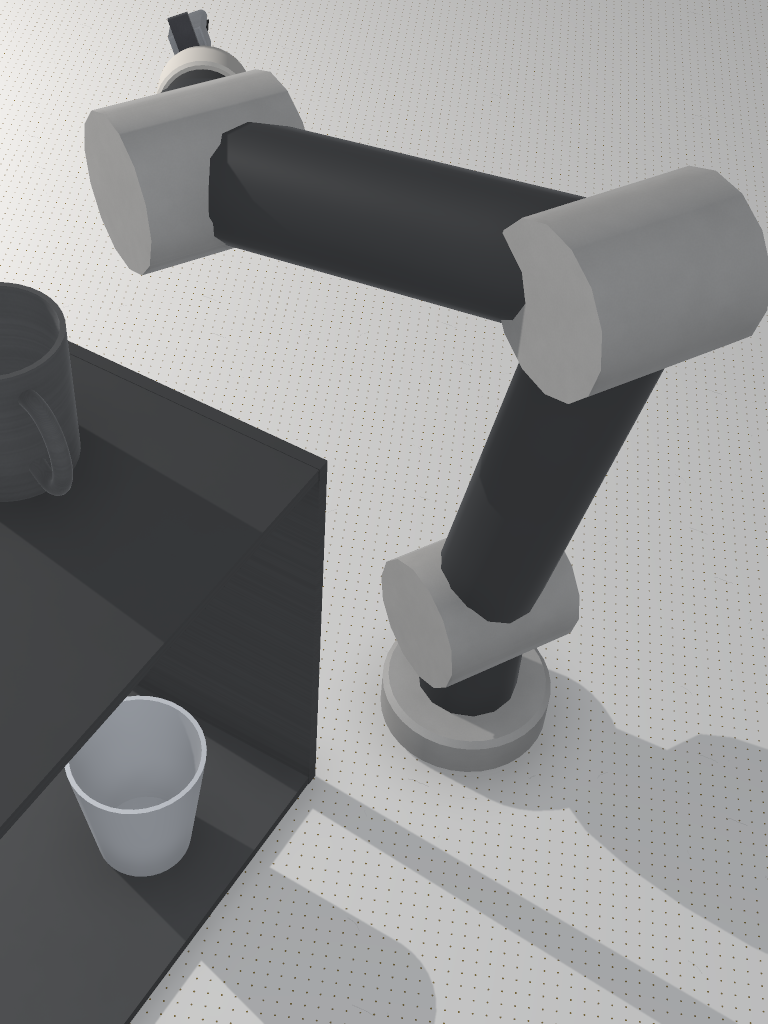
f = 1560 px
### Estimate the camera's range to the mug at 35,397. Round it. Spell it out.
seventy-six centimetres

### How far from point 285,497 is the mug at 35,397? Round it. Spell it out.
fourteen centimetres

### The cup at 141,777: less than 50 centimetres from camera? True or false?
false

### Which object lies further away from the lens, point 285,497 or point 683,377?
point 683,377

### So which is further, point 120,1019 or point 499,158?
point 499,158

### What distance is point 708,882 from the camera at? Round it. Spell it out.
one hundred three centimetres

